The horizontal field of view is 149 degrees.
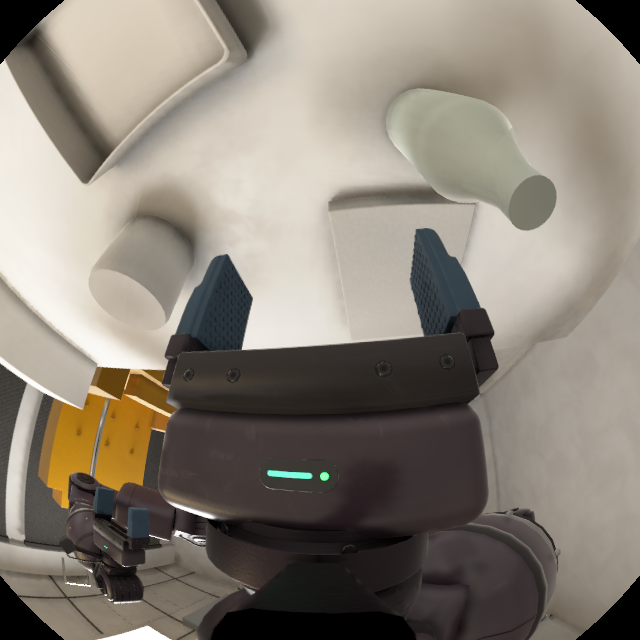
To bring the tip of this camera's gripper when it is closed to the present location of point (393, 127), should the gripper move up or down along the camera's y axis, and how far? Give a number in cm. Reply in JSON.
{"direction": "up", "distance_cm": 10.8}

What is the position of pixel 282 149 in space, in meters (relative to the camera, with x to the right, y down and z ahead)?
(-0.032, -0.143, 0.172)

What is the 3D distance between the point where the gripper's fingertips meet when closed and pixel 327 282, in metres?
0.178

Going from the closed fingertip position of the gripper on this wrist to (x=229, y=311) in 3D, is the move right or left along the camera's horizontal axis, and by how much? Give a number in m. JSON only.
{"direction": "left", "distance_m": 0.048}

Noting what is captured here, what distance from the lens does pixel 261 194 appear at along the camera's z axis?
0.208 m

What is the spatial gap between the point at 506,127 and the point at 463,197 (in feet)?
0.158

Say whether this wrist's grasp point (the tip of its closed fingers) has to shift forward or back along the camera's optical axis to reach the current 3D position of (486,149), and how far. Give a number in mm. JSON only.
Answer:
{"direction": "back", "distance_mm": 59}

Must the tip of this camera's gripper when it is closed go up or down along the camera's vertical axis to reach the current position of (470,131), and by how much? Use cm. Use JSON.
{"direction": "up", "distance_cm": 5.6}

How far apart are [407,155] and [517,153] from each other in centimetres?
7.9

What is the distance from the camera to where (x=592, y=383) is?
0.993 m

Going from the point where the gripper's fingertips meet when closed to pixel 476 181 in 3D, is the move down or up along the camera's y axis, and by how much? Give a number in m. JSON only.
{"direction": "up", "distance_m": 0.031}

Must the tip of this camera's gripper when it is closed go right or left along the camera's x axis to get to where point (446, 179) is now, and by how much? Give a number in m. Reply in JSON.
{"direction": "right", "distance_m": 0.062}

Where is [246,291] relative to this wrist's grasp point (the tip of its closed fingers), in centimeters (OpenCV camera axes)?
(-4.5, 1.2, 1.3)

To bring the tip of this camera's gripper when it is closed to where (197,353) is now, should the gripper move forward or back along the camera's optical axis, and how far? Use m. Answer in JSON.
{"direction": "back", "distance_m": 0.052}

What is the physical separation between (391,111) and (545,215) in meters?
0.136

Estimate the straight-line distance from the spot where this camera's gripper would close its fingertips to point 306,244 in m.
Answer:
0.141

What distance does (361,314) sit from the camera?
1.052 ft

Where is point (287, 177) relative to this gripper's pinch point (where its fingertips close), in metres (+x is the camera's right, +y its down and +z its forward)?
(-0.031, -0.099, 0.066)

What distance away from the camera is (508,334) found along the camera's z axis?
0.396 m

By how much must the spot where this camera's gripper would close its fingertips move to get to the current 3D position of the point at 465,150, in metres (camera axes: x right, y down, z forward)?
(0.063, -0.046, -0.050)
